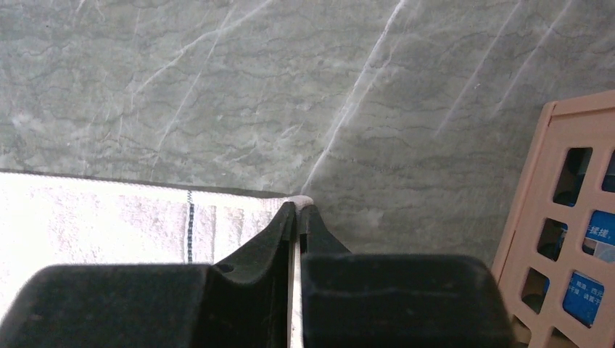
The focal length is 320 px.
Q1. Compute the norm of the vector from the spot at <301, 180> to the spot at <516, 204>. Use centimeters.
A1. 9.9 centimetres

Q2. Camera distance of the spot at <48, 183>? Use centimeters.
A2. 17.0 centimetres

Q3. what depth is the spot at <229, 109> at
Use centimeters.
A3. 15.6 centimetres

Q4. How far from the spot at <48, 183> is the spot at <297, 109>? Use centimeters.
A4. 14.4 centimetres

Q5. How far does the spot at <13, 235> lie from the point of view of this shot? Use centimeters.
A5. 17.6 centimetres

